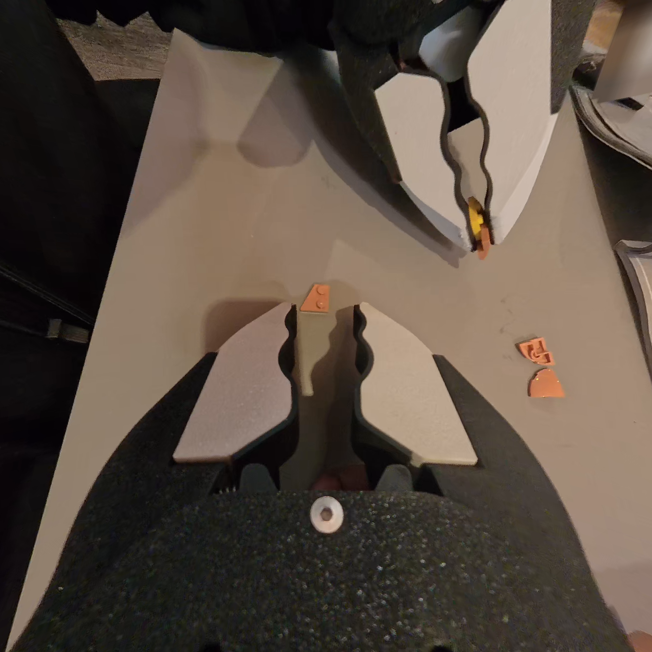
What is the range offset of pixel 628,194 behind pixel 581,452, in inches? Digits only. 2.1
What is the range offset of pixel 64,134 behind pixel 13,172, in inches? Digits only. 0.8
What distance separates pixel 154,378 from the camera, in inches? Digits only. 5.4
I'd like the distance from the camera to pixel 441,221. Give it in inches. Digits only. 5.8
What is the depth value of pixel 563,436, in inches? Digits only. 6.0
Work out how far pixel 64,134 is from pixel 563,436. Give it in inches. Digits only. 12.4
